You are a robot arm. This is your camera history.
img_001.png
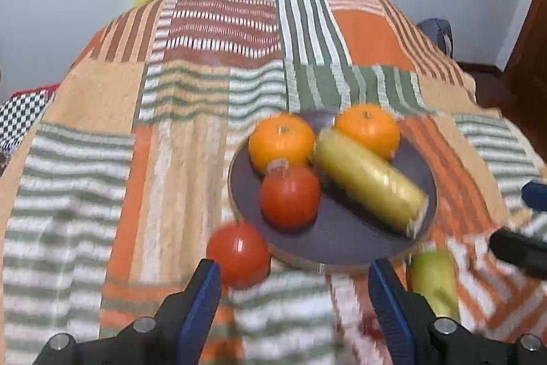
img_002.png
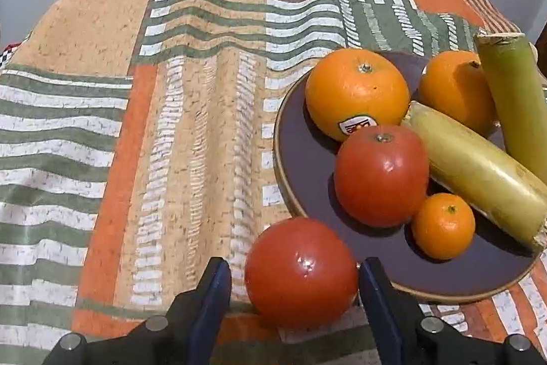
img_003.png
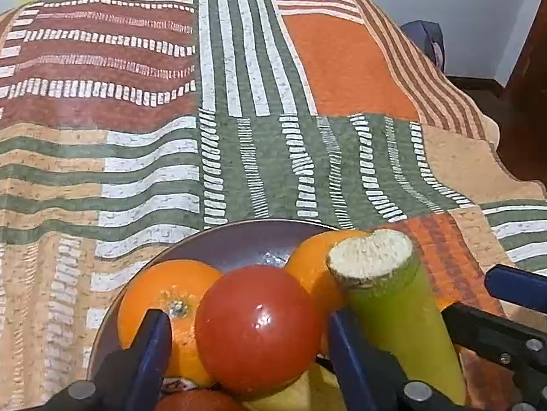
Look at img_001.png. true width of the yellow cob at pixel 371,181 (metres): 0.041
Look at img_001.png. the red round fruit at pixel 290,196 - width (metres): 0.047
